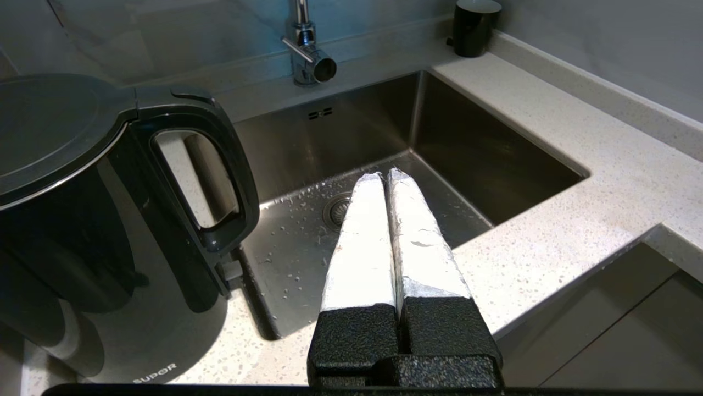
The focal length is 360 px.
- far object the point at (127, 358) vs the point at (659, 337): the point at (659, 337)
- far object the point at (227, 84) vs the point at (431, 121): the point at (431, 121)
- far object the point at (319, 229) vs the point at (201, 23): the point at (319, 229)
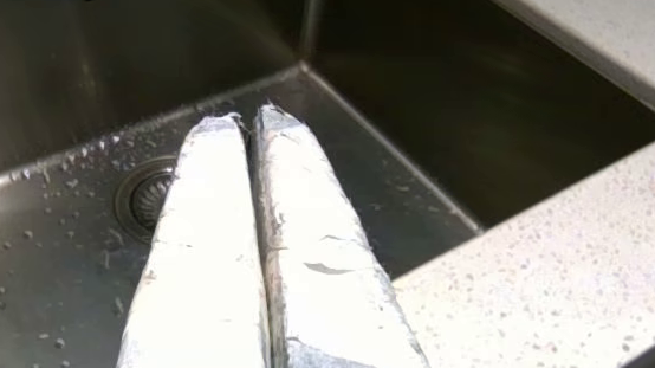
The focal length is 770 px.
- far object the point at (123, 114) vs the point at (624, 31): the point at (123, 114)
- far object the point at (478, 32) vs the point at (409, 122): the point at (409, 122)
